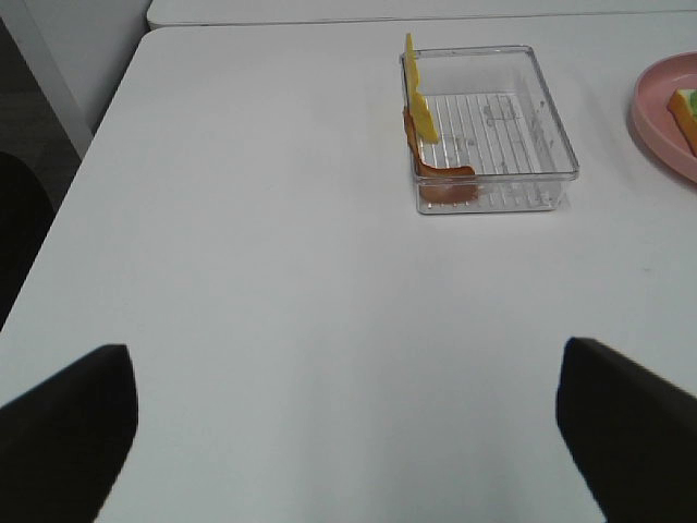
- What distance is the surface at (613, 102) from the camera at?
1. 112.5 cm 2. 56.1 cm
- 2
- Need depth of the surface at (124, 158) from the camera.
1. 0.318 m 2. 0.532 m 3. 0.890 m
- 2
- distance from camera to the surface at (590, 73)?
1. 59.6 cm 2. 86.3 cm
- 1
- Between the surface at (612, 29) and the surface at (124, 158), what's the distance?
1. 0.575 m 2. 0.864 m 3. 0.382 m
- 1
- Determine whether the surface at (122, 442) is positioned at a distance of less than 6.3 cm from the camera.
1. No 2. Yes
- 1
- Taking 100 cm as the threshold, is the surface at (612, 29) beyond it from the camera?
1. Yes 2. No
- 2
